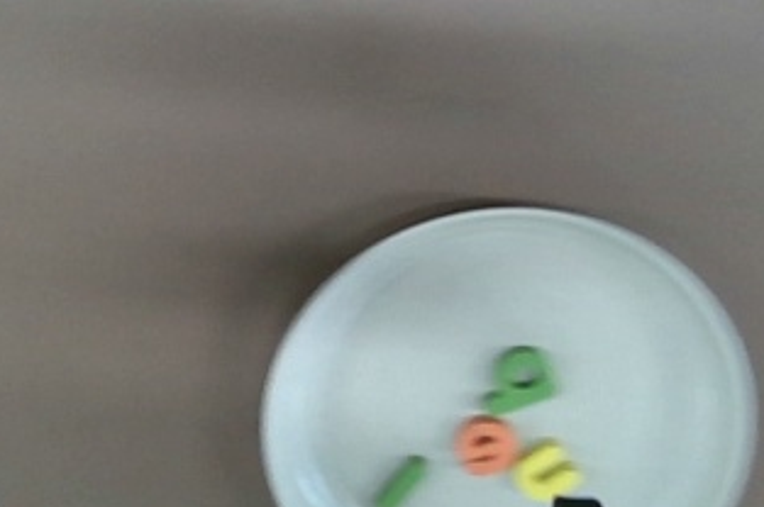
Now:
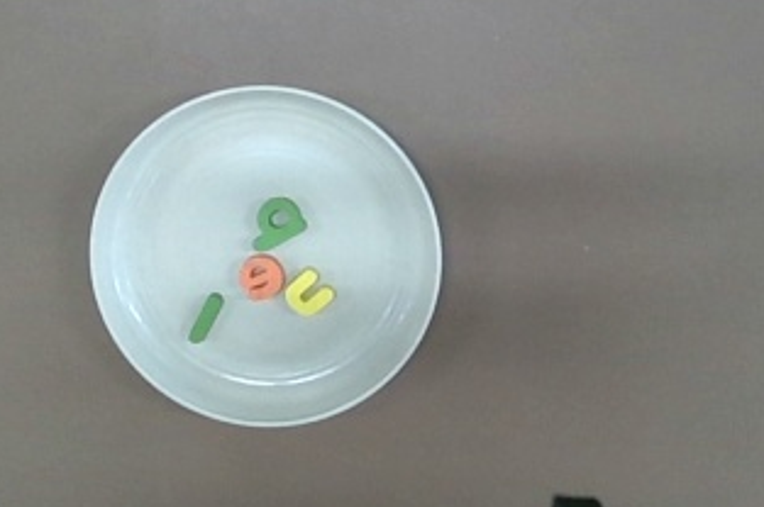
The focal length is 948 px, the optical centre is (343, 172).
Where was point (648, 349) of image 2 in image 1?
out of view
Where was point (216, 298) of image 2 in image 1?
[417, 462]
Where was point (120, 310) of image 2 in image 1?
[291, 468]
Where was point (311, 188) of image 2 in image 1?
[570, 339]
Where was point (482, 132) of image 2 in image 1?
out of view
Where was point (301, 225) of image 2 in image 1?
[550, 386]
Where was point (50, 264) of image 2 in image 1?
[196, 392]
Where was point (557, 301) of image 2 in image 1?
out of view
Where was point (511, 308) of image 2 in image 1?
out of view
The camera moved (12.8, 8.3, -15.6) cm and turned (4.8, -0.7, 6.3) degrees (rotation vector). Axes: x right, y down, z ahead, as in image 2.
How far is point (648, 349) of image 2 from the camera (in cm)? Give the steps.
In image 1: out of view, so can't triangulate
Depth ≈ 55.6 cm
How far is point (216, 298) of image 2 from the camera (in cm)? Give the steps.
In image 1: (417, 462)
Lens distortion: small
Without the rotation = (417, 462) rotated by (-4.8, 0.7, -6.3) degrees = (468, 541)
Shift in x = 468 − 216 = 252 px
Pixels from centre = 468 − 343 = 125 px
Depth = (focal length × move right − pixels from centre × move ahead) / shift = (948 × 12.8 − 125 × (-15.6)) / 252 = (12134.4 − (-1950)) / 252 = 14084.4 / 252 = 55.9 cm
